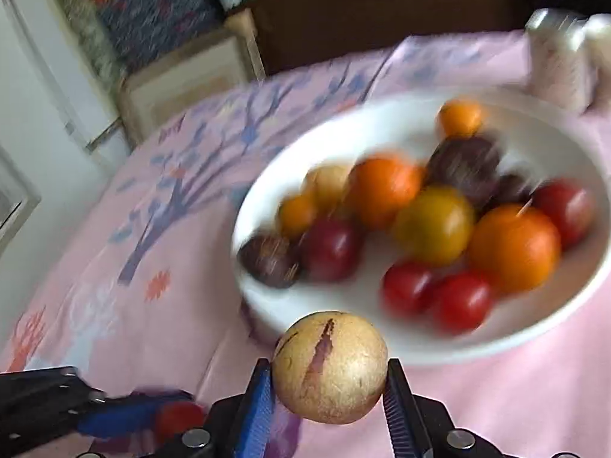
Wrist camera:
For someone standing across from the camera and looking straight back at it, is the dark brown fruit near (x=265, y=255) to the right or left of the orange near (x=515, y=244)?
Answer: Right.
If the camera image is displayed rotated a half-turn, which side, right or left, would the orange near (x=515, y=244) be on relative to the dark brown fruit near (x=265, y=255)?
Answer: Left.
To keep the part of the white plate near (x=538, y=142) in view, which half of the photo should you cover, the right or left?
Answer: Left.
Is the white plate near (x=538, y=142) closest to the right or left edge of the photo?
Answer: Right.
